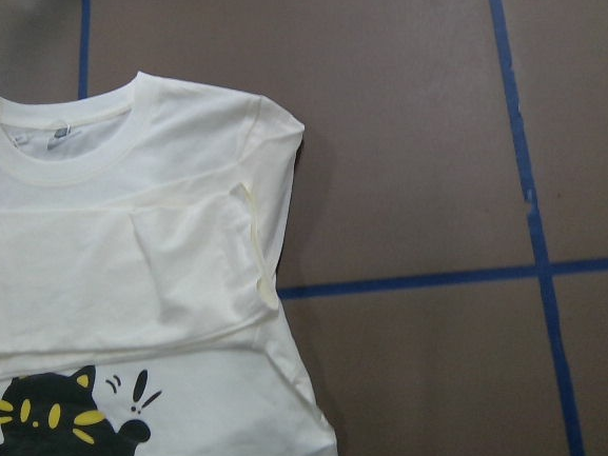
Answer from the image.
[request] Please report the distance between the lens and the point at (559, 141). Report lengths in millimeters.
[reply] 390 mm.
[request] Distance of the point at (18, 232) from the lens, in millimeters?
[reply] 464 mm.
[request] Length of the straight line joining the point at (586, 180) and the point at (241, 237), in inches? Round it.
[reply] 11 in.
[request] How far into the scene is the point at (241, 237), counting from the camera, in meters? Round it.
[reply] 0.41 m.
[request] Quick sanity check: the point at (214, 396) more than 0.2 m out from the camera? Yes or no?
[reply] Yes.
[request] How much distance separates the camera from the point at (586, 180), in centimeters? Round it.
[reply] 38 cm.
